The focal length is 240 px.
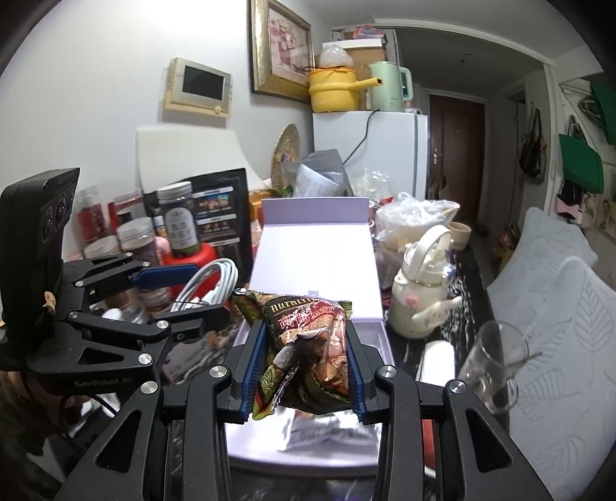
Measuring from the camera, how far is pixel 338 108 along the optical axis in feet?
2.793

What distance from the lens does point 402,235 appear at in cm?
43.2

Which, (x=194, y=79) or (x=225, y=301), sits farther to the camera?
(x=194, y=79)

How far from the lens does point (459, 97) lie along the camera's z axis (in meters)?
2.273

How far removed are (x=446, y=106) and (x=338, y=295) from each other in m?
3.819

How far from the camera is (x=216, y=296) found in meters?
0.157

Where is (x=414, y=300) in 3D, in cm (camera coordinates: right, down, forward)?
(16.9, 5.7, 32.9)

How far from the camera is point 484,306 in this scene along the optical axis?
1.389ft

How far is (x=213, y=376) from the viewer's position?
74 mm

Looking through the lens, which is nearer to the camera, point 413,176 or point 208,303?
point 208,303

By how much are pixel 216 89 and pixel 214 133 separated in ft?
0.455

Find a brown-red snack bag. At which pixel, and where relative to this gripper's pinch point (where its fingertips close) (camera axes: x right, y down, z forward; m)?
[308,347], offset (0.001, 0.000, -0.032)

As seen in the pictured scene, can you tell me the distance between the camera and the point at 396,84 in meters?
0.738

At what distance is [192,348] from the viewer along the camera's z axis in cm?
34.0

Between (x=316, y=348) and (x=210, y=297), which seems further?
(x=210, y=297)

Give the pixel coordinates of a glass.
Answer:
(493, 370)

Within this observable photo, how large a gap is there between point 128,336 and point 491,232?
371.0 cm

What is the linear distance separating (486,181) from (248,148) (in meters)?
3.565

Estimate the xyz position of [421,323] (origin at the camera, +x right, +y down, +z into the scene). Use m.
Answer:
(0.187, 0.095, 0.333)
